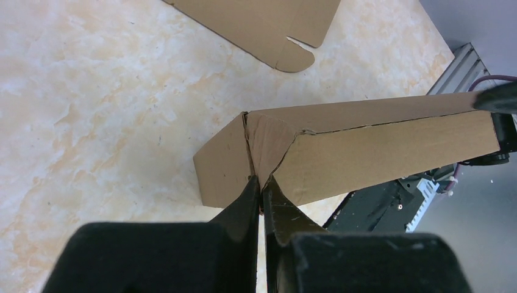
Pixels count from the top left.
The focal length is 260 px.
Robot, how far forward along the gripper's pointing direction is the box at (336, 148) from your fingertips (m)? Around 0.021 meters
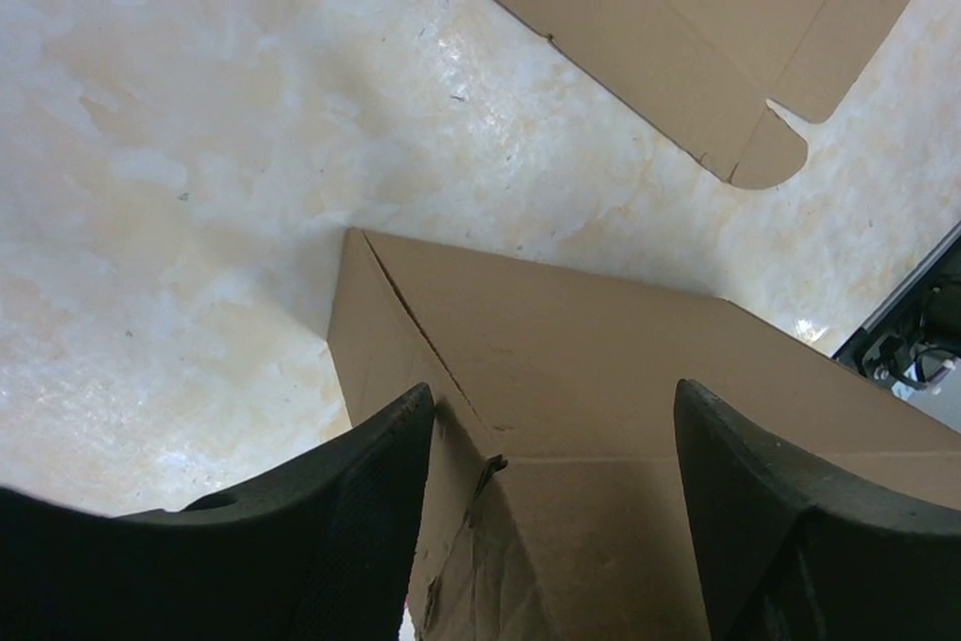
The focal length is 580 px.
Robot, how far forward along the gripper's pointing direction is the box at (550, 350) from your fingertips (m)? Around 0.044 meters
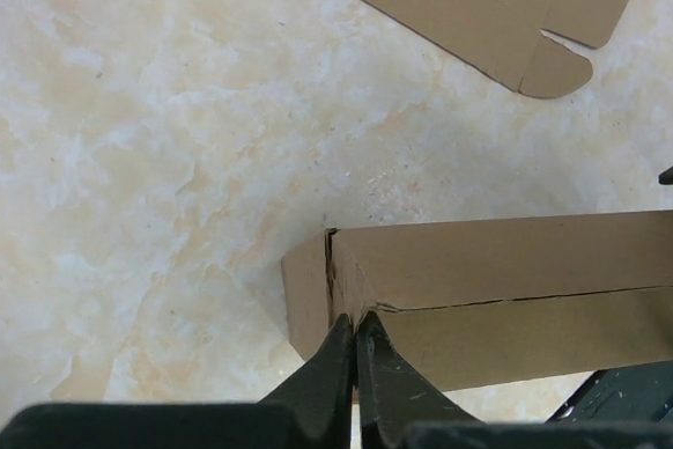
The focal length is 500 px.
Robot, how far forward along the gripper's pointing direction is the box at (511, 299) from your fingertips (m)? Around 0.011 meters
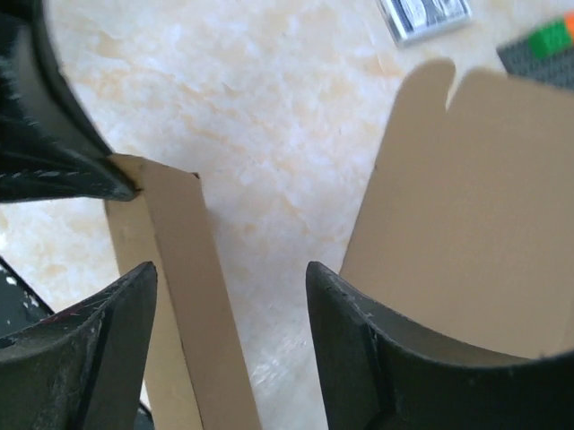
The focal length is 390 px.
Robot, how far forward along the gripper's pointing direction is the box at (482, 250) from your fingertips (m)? Around 0.168 meters
